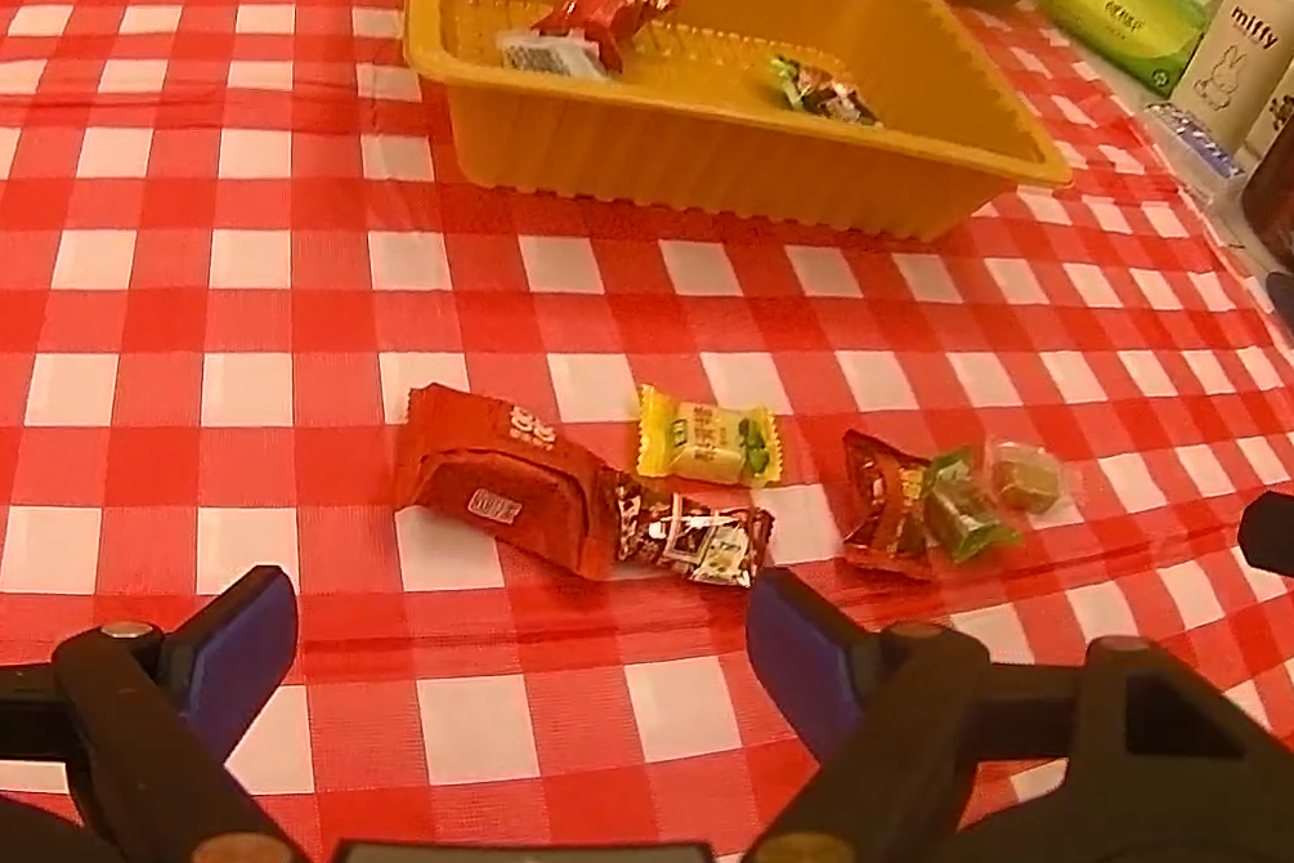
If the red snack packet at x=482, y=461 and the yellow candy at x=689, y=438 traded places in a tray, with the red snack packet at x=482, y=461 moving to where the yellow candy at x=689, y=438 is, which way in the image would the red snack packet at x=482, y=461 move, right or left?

right

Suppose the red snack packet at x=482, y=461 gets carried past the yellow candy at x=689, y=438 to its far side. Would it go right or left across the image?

right

